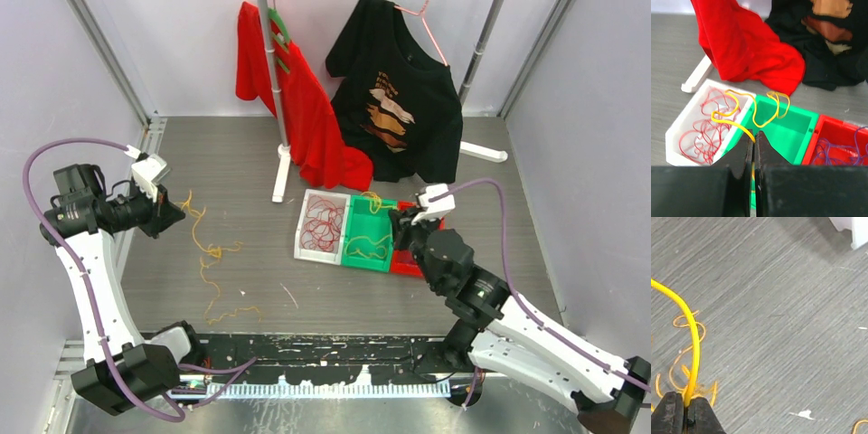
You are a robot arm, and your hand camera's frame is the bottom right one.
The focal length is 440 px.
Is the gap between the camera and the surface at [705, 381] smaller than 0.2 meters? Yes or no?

no

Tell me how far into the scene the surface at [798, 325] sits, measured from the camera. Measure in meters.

0.423 meters

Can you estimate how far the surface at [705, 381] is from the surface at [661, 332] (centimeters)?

6.0 centimeters

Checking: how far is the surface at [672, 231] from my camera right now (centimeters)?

41.6 centimeters

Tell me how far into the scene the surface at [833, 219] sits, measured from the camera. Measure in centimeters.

43.9 centimeters

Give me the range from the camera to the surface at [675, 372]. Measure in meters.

0.393 meters

